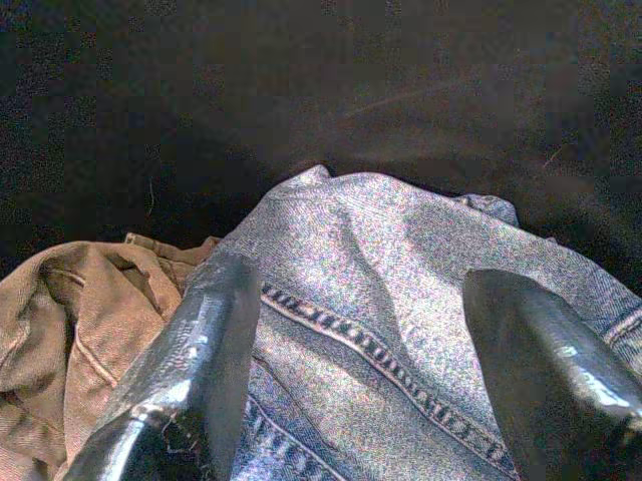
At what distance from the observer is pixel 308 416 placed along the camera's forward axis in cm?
16.5

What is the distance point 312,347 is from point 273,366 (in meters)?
0.022

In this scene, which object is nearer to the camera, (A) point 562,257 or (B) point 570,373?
(B) point 570,373

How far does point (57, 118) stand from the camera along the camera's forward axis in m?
0.177

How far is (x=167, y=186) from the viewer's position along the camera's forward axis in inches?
9.11

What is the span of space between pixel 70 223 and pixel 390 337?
0.177 m

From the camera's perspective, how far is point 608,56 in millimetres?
140

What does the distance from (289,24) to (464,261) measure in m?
0.135

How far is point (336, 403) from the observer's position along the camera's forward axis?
0.170 metres

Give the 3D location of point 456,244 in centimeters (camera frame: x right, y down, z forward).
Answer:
(6.8, 0.3, 20.5)

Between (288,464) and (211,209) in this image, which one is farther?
(211,209)

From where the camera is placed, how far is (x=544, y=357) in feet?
0.220

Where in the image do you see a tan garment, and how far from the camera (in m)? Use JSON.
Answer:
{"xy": [70, 312], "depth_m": 0.181}

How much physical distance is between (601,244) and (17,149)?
0.260 meters

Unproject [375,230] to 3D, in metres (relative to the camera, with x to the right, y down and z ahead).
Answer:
(0.031, -0.004, 0.234)

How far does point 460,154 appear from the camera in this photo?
0.206m

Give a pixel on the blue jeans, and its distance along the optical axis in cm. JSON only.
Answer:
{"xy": [401, 291], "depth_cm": 21.9}

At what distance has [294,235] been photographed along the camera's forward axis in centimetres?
23.5

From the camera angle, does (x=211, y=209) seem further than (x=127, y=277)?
Yes
